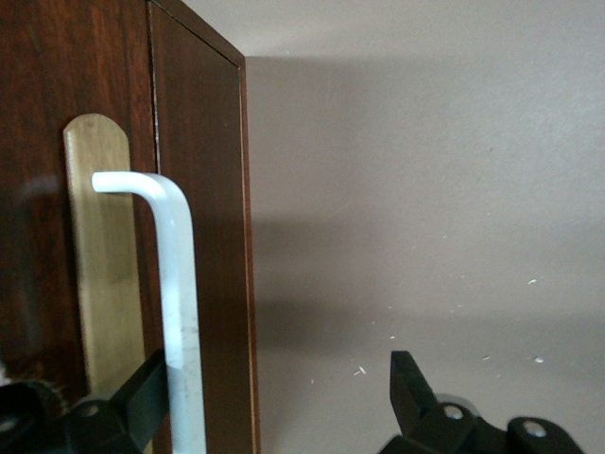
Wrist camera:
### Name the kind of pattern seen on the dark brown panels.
wood grain

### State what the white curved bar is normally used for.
pulling something open by hand

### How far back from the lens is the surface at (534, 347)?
Close to 9.6 inches.

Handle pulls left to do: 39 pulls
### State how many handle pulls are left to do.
39 pulls

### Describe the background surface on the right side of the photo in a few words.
a plain greyish wall or flat surface

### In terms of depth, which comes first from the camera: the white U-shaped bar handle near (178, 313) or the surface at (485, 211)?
Going with the white U-shaped bar handle near (178, 313).

